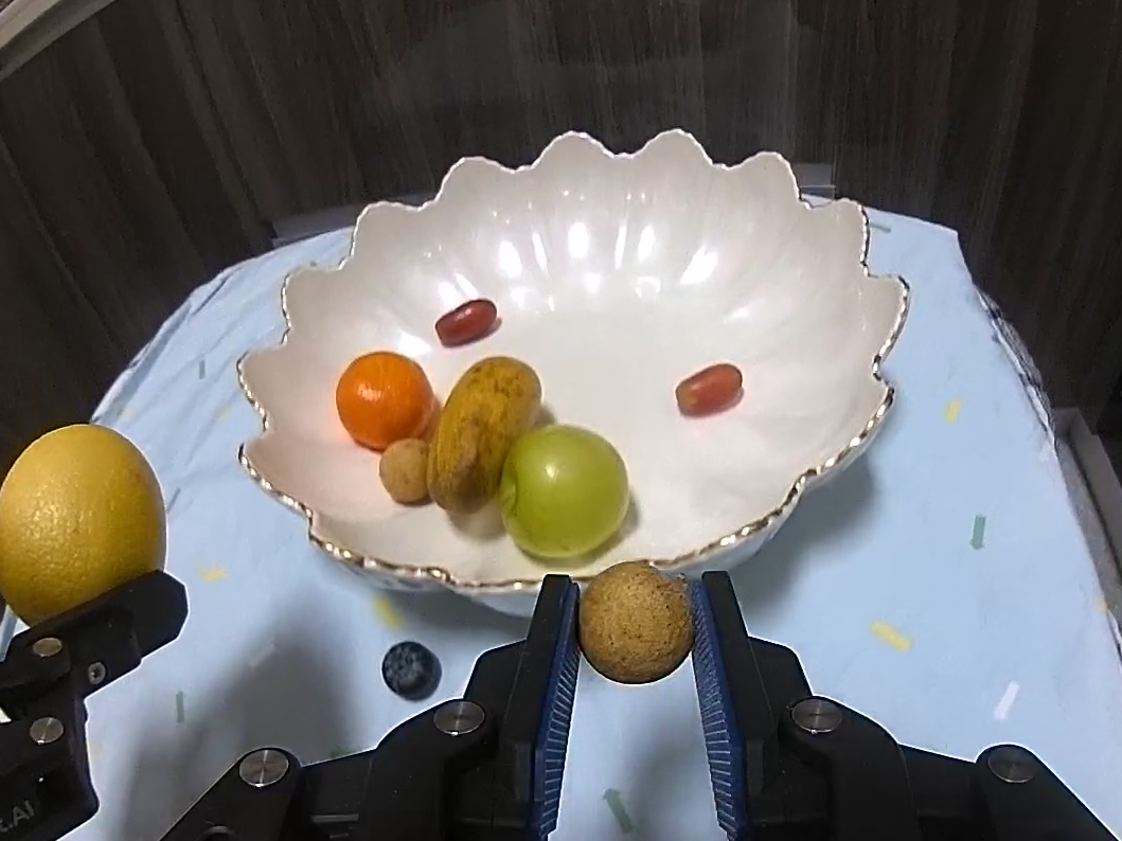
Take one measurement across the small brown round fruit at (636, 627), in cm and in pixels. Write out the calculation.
Real size ≈ 2.2 cm
Edge pixels: (636, 560), (636, 684)
Size in the image = 684 - 560 = 124 px
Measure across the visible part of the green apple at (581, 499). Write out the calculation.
Real size ≈ 4.7 cm
Edge pixels: (500, 481), (630, 511)
Size in the image = √((630 - 500)² + (511 - 481)²) = 133 px
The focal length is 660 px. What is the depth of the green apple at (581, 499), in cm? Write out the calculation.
Distance from the camera = focal length × real size / size in the image = 660 × 4.7 / 133 = 23.3 cm
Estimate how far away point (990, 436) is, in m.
0.257
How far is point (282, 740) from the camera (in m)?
0.203
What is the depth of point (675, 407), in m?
0.292
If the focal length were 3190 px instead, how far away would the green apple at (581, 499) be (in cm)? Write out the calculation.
Distance from the camera = focal length × real size / size in the image = 3190 × 4.7 / 133 = 112.7 cm
